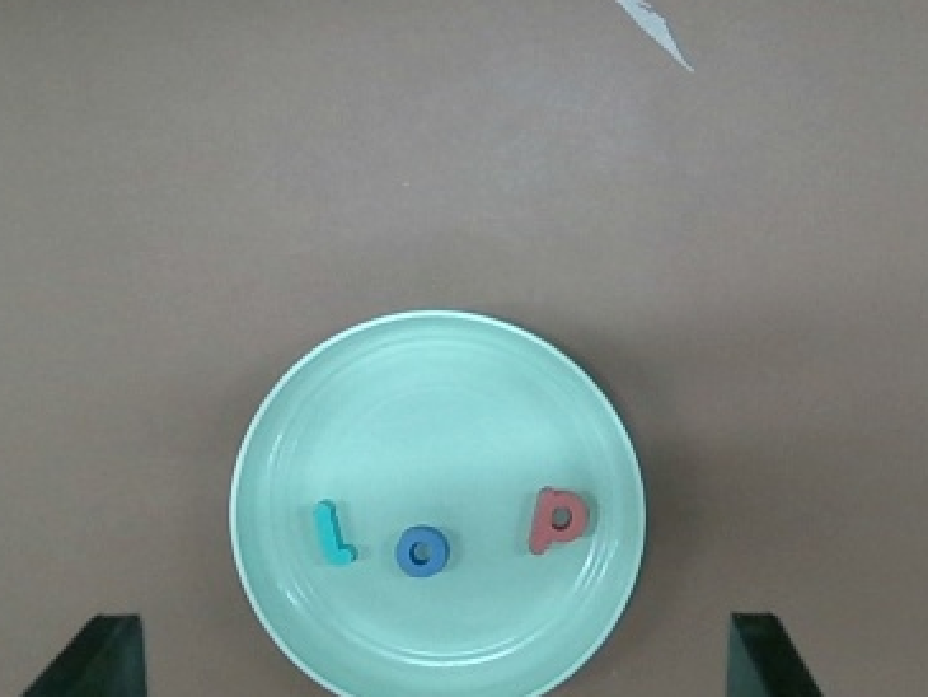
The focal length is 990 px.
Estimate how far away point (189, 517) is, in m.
0.50
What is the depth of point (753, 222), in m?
0.48
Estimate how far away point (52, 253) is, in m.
0.49
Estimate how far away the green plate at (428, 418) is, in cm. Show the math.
Physical size ≈ 19.7 cm
Edge pixels: (232, 516), (644, 516)
Size in the image = 644 − 232 = 412 px
Depth = focal length × physical size / size in the image = 990 × 19.7 / 412 = 47.3 cm
